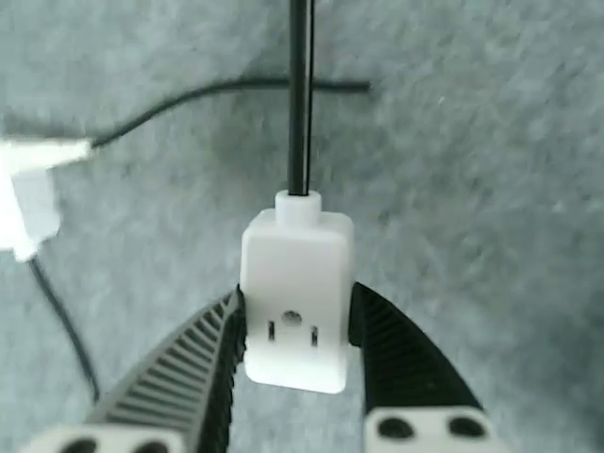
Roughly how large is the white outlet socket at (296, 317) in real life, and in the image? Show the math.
True size ≈ 5.6 cm
Edge pixels: (296, 196), (296, 388)
Apparent size = 388 - 196 = 192 px
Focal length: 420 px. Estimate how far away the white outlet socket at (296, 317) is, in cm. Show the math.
Distance from the camera = focal length · true size / apparent size = 420 · 5.6 / 192 = 12.2 cm
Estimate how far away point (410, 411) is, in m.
0.08
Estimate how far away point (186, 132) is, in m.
0.20
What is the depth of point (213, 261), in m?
0.21
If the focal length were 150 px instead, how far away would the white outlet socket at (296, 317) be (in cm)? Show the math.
Distance from the camera = focal length · true size / apparent size = 150 · 5.6 / 192 = 4.4 cm
